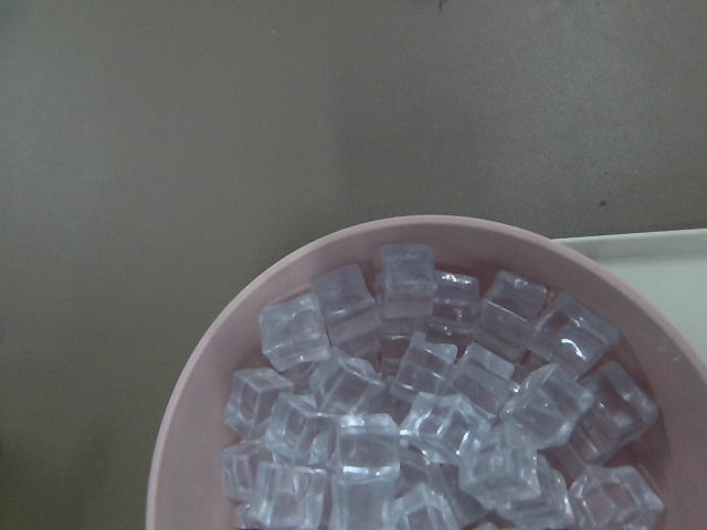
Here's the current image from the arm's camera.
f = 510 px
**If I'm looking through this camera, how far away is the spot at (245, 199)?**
Approximately 332 millimetres.

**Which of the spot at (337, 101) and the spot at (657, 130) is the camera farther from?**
The spot at (337, 101), by depth.

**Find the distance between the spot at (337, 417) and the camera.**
The camera is 219 millimetres from the spot at (337, 417).

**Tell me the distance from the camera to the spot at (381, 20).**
It's 331 millimetres away.

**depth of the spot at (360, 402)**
That's 222 millimetres.

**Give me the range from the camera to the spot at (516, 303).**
Somewhere near 202 millimetres.

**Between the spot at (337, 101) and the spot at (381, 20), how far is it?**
I'd say 61 millimetres.

